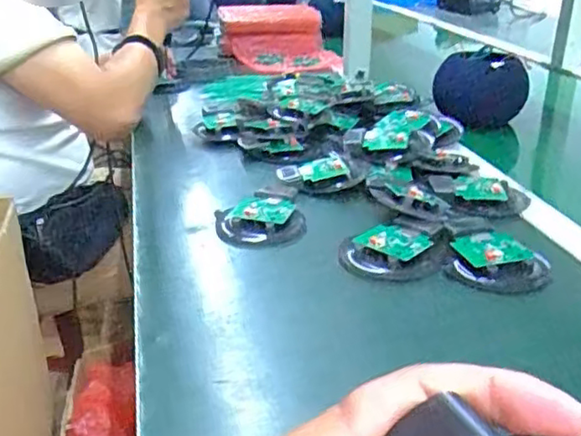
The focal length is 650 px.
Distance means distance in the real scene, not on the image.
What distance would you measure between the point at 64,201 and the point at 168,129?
25.3 centimetres

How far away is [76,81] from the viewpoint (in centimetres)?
88.2

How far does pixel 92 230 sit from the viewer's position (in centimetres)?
101.8

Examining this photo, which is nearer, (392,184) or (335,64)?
(392,184)

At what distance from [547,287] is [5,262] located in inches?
26.18

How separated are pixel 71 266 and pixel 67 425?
0.780 ft

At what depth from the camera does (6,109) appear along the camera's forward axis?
3.011 ft

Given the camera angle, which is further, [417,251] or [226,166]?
[226,166]

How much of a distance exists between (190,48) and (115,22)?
48.4cm

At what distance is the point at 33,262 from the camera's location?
0.945m

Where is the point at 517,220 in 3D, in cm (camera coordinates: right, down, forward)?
(23.0, 0.2, 66.5)

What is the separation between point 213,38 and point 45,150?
0.560 m

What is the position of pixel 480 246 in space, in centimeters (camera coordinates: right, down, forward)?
(17.0, 2.6, 58.6)

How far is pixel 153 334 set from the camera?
49.9 centimetres

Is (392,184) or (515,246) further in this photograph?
(392,184)

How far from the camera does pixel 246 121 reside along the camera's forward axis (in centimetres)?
89.4

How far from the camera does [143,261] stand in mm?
609

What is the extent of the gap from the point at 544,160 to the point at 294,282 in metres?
0.935

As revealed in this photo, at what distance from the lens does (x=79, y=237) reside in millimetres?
998

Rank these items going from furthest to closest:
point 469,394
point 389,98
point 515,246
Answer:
point 389,98 > point 515,246 > point 469,394

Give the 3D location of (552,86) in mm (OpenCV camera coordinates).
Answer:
(501, -252, 1262)

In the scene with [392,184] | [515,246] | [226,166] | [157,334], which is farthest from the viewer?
[226,166]

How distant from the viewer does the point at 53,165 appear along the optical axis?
1028 mm
